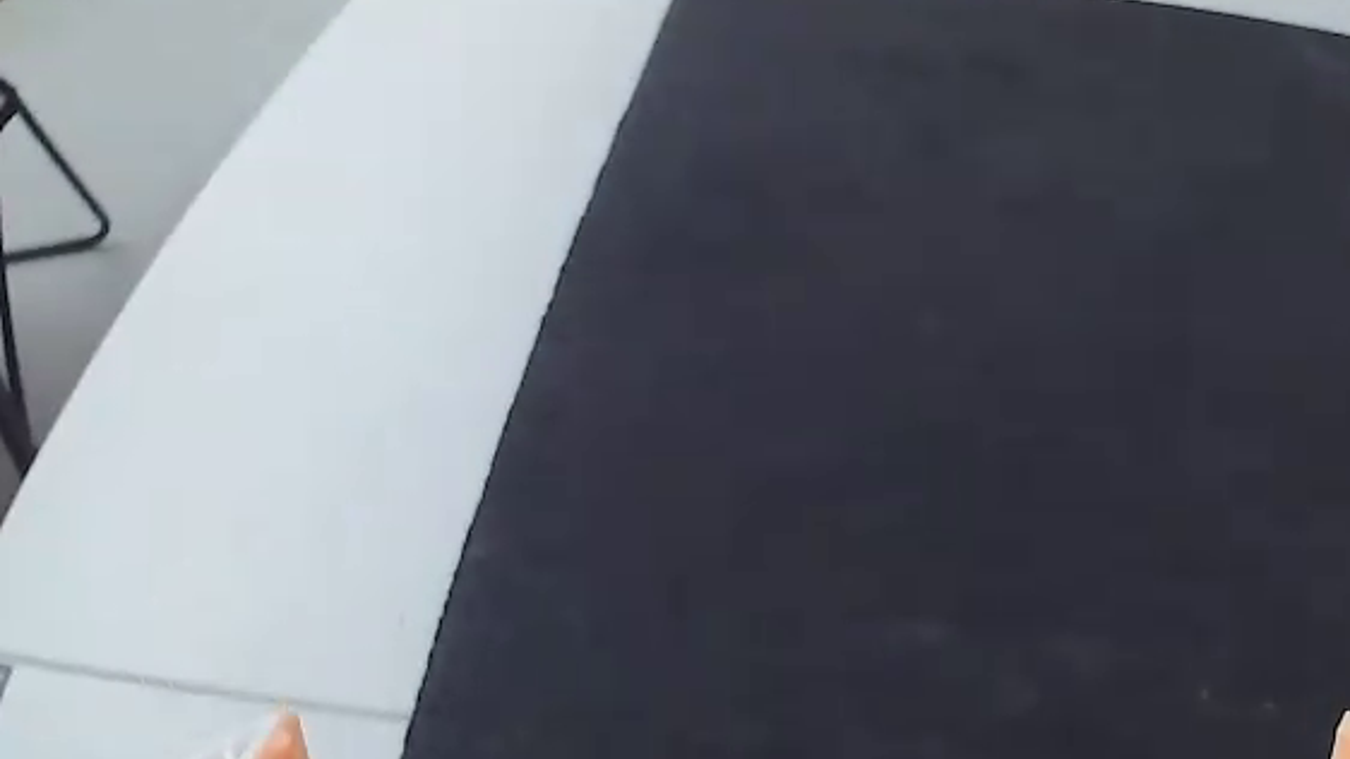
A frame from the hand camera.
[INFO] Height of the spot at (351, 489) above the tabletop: 0 mm.
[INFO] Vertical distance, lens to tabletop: 403 mm.
